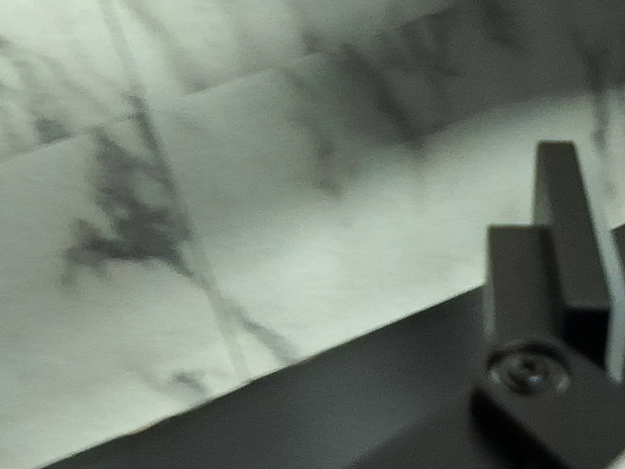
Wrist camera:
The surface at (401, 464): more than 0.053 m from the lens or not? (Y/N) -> Y
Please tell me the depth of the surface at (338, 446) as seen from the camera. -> 0.474 m
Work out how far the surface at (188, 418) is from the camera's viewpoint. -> 0.487 m
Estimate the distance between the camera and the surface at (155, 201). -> 0.394 m
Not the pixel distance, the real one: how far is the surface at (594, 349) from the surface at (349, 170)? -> 0.309 m
